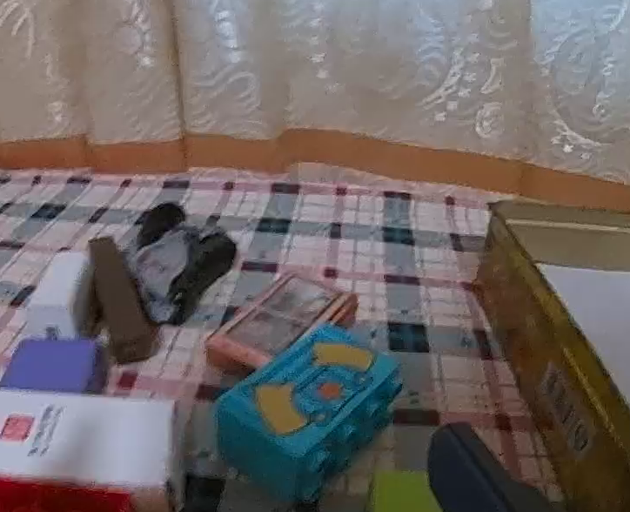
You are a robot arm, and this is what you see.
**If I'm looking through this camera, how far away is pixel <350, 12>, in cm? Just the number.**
37.9

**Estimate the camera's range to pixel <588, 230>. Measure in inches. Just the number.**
12.4

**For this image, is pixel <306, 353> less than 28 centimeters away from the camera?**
Yes.

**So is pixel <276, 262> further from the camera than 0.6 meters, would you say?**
No.

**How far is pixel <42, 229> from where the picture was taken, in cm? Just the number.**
33.6

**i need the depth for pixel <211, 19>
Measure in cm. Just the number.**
35.6

